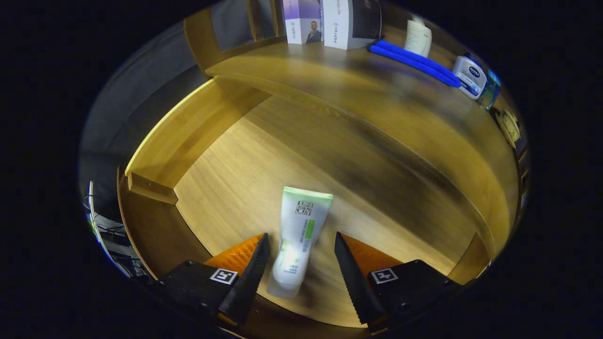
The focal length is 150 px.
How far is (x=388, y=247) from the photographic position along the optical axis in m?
0.139

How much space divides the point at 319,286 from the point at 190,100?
289 mm

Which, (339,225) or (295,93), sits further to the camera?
(339,225)

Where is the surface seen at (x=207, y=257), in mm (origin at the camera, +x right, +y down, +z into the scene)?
(-122, 116, 135)

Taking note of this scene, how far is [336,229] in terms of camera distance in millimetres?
153

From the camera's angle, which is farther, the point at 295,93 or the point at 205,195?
the point at 205,195

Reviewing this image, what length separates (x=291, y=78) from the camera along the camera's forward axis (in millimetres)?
88

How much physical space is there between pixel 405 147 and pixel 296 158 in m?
0.139

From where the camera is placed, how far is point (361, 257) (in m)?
0.091

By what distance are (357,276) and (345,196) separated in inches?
4.24

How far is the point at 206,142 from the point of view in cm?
19.0

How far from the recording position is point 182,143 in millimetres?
154

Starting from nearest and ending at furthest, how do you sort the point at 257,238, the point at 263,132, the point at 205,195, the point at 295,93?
1. the point at 295,93
2. the point at 257,238
3. the point at 205,195
4. the point at 263,132

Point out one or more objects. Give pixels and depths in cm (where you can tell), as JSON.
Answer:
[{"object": "teal bottle", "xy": [490, 91]}, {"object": "white jar", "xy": [469, 76]}, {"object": "wooden drawer", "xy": [189, 136], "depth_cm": 15.8}]

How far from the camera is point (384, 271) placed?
0.061m

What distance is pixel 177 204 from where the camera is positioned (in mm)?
170

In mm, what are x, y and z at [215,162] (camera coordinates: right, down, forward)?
(-128, -22, 191)

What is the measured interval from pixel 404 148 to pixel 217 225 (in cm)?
20.3
